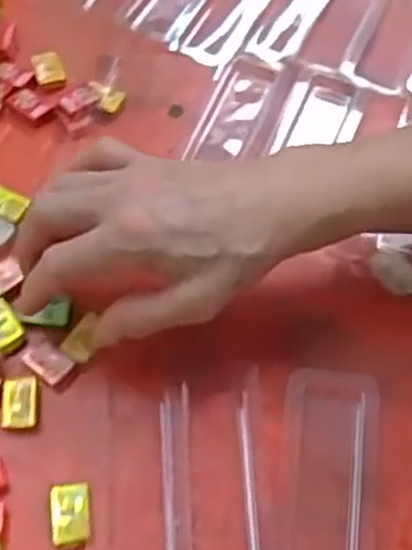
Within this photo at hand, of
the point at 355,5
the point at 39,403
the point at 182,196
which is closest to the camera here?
the point at 182,196

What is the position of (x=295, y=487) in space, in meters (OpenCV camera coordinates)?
(0.043, 0.103, 0.357)

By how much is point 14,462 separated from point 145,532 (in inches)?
2.79

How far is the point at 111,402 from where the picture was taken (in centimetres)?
37.6

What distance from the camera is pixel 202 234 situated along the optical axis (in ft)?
1.084

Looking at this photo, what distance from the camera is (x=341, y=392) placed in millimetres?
378

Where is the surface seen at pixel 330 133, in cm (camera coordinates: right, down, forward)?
(9.9, -11.2, 59.1)

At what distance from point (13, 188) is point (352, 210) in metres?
0.208

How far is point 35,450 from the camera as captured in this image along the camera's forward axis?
36.1 cm

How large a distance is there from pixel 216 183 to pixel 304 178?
42mm

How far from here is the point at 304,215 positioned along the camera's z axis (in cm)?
34.0

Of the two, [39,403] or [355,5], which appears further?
[355,5]

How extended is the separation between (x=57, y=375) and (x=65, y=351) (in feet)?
0.047

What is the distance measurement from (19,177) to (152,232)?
15.6 cm

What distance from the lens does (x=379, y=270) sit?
0.428m

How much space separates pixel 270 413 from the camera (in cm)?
37.5

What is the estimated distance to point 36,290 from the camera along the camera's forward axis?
1.162 ft

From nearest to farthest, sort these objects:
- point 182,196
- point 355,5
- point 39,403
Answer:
1. point 182,196
2. point 39,403
3. point 355,5

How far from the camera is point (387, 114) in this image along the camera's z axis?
486 millimetres

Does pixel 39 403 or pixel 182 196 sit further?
pixel 39 403

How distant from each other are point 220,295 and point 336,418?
91mm

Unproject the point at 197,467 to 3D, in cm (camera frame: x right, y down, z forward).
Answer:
(-0.4, 9.4, 36.1)
